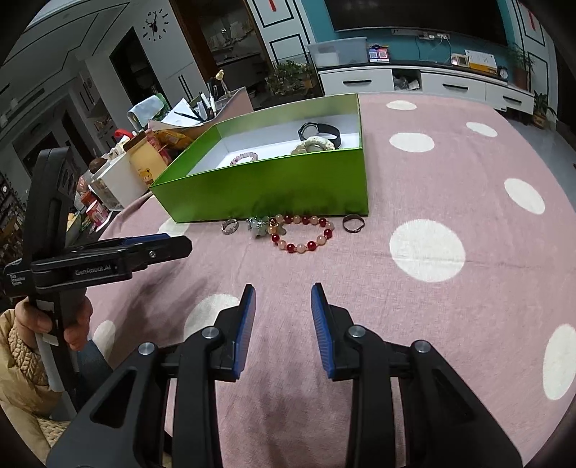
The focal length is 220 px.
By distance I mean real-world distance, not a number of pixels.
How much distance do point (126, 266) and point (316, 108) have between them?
340 mm

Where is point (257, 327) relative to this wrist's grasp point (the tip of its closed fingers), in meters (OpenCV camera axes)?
(-0.023, 0.039, 0.036)

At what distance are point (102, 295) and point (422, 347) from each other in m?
0.403

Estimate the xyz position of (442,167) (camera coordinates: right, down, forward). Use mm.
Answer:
(201, -85, 223)

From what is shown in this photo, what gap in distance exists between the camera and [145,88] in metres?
2.770

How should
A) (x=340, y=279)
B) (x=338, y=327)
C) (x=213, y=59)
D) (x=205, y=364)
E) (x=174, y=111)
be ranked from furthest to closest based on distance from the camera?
(x=213, y=59) → (x=174, y=111) → (x=340, y=279) → (x=338, y=327) → (x=205, y=364)

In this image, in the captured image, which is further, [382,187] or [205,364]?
[382,187]

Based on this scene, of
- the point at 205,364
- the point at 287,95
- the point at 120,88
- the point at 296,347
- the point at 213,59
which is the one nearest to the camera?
the point at 205,364

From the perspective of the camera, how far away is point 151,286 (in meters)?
0.237

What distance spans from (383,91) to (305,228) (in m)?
1.791

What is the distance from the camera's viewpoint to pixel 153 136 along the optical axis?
0.463m

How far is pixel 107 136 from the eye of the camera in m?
2.788

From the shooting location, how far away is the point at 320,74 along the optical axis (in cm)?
145.5

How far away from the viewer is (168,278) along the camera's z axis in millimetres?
236

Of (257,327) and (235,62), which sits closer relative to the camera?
(257,327)

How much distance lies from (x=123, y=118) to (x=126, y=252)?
402.2cm

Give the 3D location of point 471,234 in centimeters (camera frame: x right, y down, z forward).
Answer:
(17.5, 0.0, 15.3)

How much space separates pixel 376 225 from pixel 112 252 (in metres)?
0.217

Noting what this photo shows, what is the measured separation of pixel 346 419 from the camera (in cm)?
9.9

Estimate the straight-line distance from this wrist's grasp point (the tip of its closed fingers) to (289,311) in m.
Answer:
0.046

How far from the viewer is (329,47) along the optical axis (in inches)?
49.49

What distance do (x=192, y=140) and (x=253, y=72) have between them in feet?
11.661

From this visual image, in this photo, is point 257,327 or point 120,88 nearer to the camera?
point 257,327

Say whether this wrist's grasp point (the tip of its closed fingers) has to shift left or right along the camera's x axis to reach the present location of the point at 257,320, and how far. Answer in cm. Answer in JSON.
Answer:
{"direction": "left", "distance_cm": 2.4}

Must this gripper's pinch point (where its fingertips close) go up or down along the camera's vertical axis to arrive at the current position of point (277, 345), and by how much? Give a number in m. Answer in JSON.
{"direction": "down", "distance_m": 0.047}

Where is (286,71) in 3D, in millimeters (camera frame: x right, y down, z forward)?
(8, -1449, 1599)

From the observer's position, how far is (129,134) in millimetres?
375
